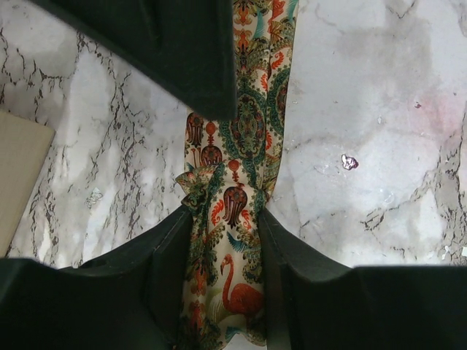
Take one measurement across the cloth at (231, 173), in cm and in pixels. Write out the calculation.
Real size ≈ 4.7 cm
Endpoints: (185, 169), (275, 178)
Size in pixels = √((275 - 185)² + (178 - 169)²) = 90 px
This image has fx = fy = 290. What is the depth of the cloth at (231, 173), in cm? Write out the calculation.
Depth = focal length · real size / size in pixels = 290 · 4.7 / 90 = 15.1 cm
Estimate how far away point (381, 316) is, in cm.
3.0
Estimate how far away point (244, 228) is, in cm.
12.5
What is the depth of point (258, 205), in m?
0.131
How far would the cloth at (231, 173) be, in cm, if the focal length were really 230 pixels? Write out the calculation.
Depth = focal length · real size / size in pixels = 230 · 4.7 / 90 = 12.0 cm
